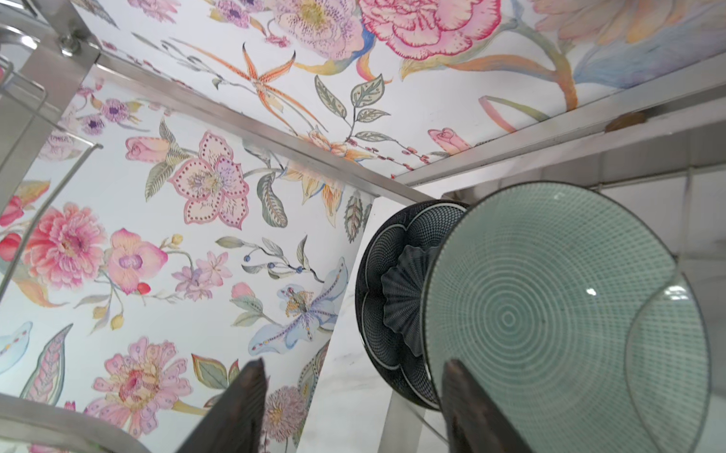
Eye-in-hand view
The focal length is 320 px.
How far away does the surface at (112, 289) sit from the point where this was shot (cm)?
55.0
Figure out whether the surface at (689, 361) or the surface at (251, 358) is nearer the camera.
surface at (689, 361)
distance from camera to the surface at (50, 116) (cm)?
17.5
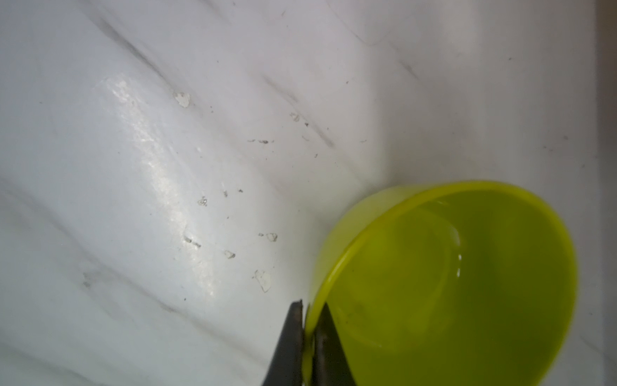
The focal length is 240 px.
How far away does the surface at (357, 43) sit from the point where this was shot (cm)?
10.9
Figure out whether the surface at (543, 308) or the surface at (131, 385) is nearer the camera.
surface at (543, 308)
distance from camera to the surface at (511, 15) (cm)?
11.6
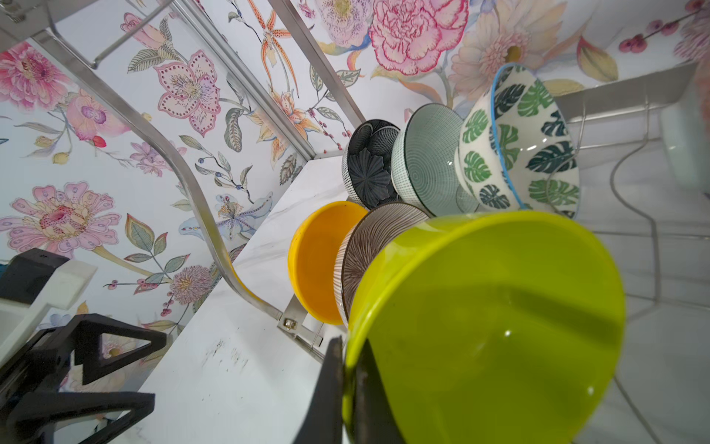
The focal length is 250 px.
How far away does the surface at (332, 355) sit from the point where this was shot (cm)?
8.1
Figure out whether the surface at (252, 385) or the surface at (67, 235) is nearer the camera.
surface at (252, 385)
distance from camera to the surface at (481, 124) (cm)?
17.0
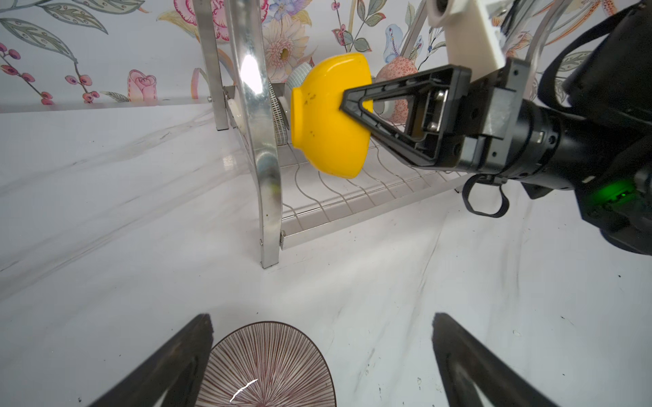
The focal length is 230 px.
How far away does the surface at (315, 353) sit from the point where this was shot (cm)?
19.8
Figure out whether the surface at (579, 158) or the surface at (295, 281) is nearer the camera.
surface at (579, 158)
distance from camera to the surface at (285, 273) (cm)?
29.1
